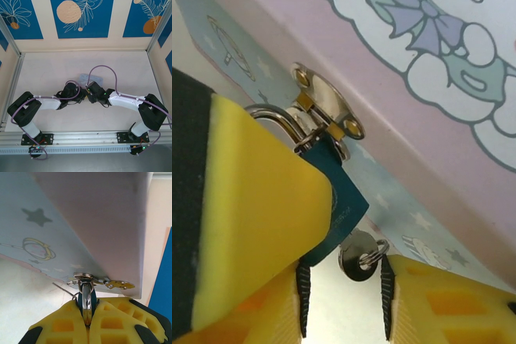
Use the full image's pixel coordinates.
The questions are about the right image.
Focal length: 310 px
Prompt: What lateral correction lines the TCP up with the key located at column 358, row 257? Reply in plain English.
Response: In the left-right direction, the key located at column 358, row 257 is displaced from the claw by 3mm right.

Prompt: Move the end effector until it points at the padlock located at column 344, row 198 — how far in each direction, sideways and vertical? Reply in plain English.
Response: The gripper is lined up with the padlock located at column 344, row 198 once it moves 1mm left and 25mm up.

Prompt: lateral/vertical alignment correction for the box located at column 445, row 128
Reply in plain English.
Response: To line the gripper up with the box located at column 445, row 128, it should move 19mm right and 50mm up.

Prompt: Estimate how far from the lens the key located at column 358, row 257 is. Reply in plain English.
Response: Seen from the camera, the key located at column 358, row 257 lies at a depth of 91mm.

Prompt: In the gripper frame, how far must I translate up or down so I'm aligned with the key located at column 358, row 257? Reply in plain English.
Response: In the tool frame, the up-or-down offset from the tool line to the key located at column 358, row 257 is 5mm up.

